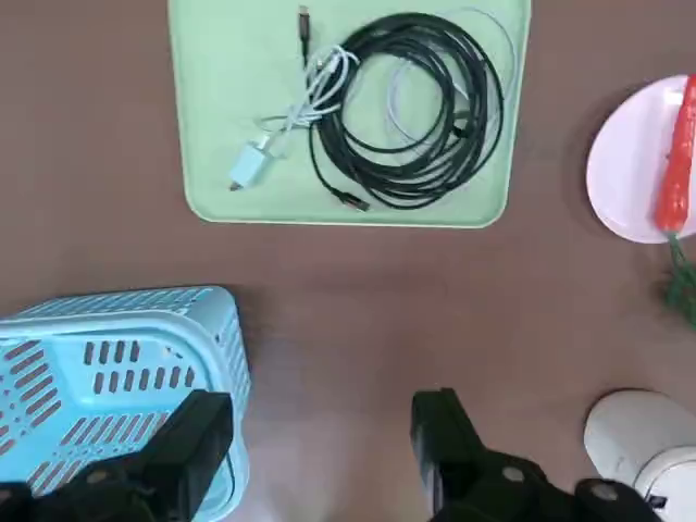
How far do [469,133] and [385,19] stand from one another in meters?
0.15

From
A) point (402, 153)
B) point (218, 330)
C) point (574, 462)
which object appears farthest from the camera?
point (574, 462)

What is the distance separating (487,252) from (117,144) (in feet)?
1.52

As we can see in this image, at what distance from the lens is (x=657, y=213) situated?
1.621 feet

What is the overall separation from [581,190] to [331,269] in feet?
1.04

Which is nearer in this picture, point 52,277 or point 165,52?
point 165,52

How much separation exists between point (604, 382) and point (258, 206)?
523 mm

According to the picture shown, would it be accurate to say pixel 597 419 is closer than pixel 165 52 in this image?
No

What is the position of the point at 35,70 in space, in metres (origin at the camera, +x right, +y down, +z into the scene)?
(-0.352, -0.218, 0.465)

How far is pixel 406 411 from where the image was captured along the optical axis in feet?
1.95

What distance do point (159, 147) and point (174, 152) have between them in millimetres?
18

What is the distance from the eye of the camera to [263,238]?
1.710ft

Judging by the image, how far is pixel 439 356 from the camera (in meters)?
0.57

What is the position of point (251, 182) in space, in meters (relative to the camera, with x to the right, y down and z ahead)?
(-0.119, -0.099, 0.500)

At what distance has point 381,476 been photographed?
631mm

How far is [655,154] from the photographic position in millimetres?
483

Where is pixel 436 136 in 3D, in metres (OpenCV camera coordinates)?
(0.098, -0.148, 0.481)

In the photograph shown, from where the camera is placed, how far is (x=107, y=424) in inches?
22.07

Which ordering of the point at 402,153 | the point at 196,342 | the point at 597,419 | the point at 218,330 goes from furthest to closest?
the point at 597,419 > the point at 402,153 > the point at 218,330 > the point at 196,342

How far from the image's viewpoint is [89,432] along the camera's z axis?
1.802 ft

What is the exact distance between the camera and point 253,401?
59.3 centimetres

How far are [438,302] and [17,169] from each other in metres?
0.54

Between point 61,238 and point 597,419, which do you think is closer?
point 61,238
